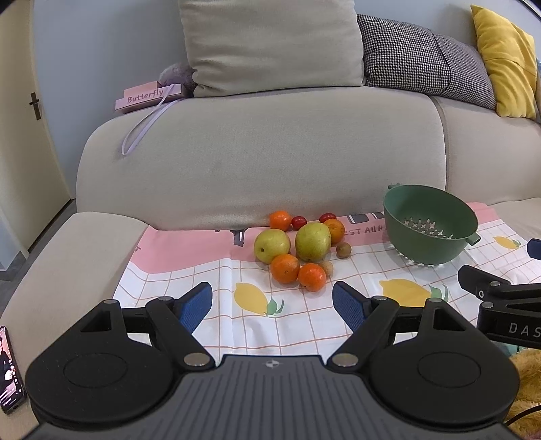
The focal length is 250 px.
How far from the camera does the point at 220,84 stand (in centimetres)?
50.1

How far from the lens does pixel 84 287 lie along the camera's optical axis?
1.095 ft

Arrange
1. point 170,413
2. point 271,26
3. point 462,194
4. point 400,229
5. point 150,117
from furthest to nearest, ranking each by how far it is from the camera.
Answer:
1. point 462,194
2. point 150,117
3. point 271,26
4. point 400,229
5. point 170,413

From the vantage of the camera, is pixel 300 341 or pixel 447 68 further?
pixel 447 68

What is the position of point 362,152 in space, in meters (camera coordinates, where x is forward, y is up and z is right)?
(0.516, 0.156, 0.197)

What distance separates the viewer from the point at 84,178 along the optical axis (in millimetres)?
507

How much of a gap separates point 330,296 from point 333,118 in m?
0.365

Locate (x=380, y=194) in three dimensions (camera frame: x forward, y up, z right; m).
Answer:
(0.542, 0.067, 0.246)

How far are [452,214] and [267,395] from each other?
22.14 inches

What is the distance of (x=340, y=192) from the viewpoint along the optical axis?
0.537m

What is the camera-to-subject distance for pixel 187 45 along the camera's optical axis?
18.64 inches

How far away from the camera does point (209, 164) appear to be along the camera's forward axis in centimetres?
51.0

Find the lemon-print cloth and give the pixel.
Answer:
(203, 325)

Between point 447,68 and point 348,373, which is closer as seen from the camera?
point 348,373

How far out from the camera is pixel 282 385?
51mm

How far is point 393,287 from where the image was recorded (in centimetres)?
36.8

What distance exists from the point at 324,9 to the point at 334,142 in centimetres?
33.5

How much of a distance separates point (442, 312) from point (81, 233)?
23.51 inches
